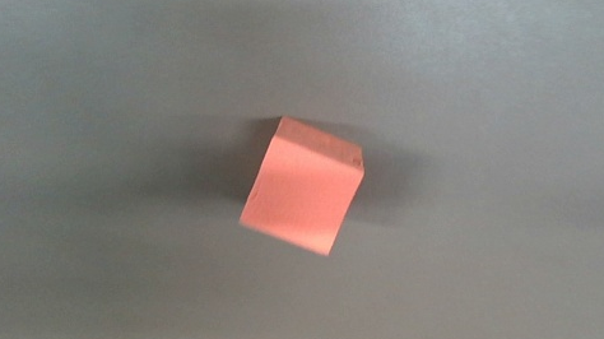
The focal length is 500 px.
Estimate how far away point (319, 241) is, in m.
0.316
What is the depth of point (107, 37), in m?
0.327
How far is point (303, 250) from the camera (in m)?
0.386
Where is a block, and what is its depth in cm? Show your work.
Location: (303, 186)
Edge pixels: (260, 169), (350, 205)
Size in pixels = √((350 − 260)² + (205 − 169)²) = 97 px
Actual size ≈ 5.9 cm
Depth = focal length × actual size / size in pixels = 500 × 5.9 / 97 = 30.4 cm
